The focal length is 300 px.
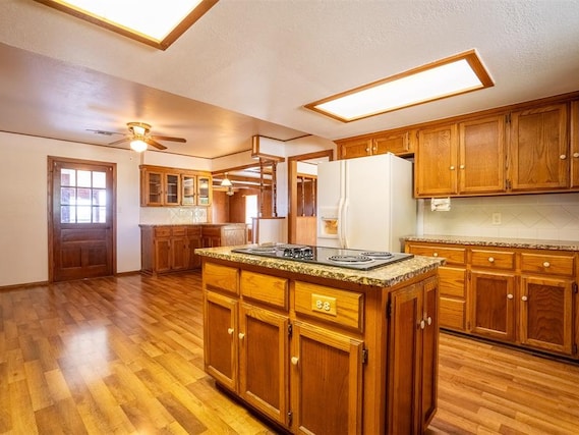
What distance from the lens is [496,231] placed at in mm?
3178

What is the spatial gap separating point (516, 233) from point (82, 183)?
6.22 meters

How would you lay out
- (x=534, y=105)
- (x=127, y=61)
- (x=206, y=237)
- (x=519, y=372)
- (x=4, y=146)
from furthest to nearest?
1. (x=206, y=237)
2. (x=4, y=146)
3. (x=534, y=105)
4. (x=519, y=372)
5. (x=127, y=61)

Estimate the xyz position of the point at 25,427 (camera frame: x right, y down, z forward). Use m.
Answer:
(-1.41, 1.12, 1.57)

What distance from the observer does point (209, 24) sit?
1.59 m

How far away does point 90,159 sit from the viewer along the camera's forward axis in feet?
17.0

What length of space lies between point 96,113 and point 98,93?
2.40 ft

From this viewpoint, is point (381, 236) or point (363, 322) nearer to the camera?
point (363, 322)

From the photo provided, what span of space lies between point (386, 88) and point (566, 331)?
2343 mm

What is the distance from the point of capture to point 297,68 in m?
2.08

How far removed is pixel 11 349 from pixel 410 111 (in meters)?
4.09

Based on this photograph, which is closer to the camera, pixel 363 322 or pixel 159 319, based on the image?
pixel 363 322

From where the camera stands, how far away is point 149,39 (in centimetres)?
169

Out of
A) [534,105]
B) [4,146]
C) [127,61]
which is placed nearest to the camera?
[127,61]

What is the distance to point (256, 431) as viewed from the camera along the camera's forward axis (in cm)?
161

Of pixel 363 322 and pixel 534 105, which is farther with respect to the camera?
pixel 534 105

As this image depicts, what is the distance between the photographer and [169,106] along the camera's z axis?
3.39m

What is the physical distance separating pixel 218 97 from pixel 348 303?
2.05 meters

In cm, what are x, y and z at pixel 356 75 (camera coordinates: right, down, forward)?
(47, -101, 220)

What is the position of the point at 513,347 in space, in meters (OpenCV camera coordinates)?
(1.90, 1.11, 2.67)

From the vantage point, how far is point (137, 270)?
5.80 metres

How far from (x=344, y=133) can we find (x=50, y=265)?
5000mm

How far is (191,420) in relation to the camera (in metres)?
1.68
